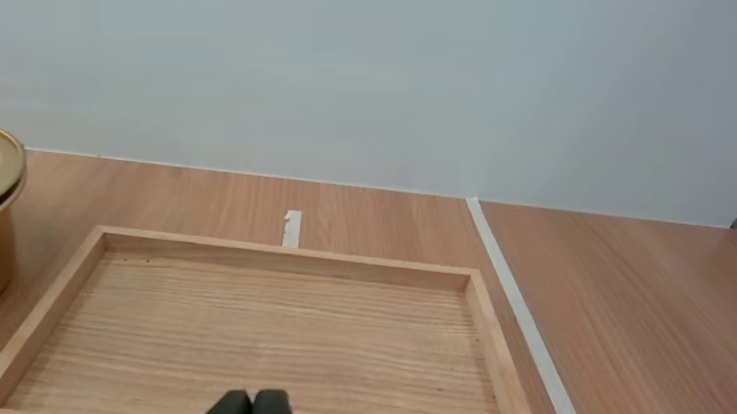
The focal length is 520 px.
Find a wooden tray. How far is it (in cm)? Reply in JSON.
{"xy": [385, 350], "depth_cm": 30.2}
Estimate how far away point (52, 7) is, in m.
0.404
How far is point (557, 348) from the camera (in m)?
0.330
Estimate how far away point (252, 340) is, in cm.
29.7
